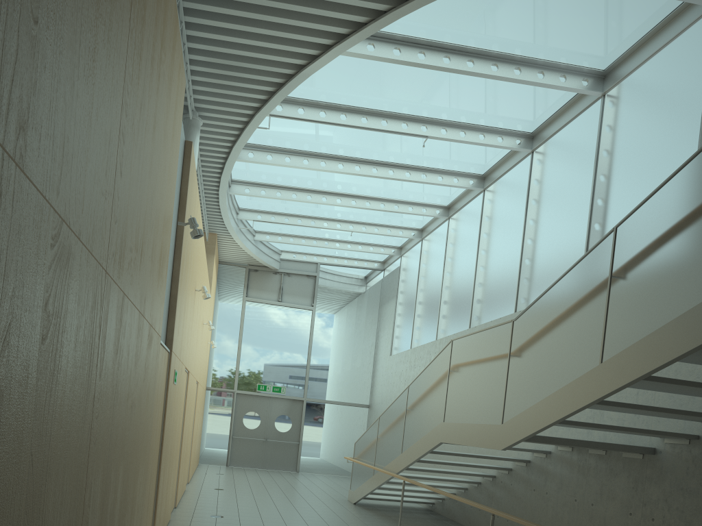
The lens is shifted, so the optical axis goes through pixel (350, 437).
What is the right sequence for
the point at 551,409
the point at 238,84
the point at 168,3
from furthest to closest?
the point at 238,84 > the point at 551,409 > the point at 168,3

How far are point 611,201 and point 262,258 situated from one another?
1031cm

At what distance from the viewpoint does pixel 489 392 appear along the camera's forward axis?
5.92m

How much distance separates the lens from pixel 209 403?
16266mm

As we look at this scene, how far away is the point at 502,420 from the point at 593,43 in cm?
456

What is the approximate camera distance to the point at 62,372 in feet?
6.62

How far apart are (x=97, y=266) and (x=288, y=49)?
16.3 feet

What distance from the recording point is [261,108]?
23.7 ft

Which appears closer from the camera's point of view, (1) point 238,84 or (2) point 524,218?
(1) point 238,84

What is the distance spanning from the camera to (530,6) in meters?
5.96

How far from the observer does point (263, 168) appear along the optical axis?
34.5 feet

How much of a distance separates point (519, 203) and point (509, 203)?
39 centimetres

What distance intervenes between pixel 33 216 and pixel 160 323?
3.11 meters

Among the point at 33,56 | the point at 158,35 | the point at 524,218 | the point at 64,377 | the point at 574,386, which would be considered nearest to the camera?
the point at 33,56

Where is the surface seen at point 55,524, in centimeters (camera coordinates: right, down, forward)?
(-108, 32, 212)

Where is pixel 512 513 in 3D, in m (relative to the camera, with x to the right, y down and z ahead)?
(2.31, 1.09, 8.32)

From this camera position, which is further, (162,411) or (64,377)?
(162,411)

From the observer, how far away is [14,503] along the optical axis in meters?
1.67

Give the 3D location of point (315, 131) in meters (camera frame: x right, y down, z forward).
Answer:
(-0.54, -4.71, 8.97)

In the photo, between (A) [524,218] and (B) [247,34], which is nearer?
(B) [247,34]

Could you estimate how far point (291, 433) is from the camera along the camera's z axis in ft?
55.2

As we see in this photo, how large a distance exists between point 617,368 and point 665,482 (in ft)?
7.06

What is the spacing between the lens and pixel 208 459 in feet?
53.5
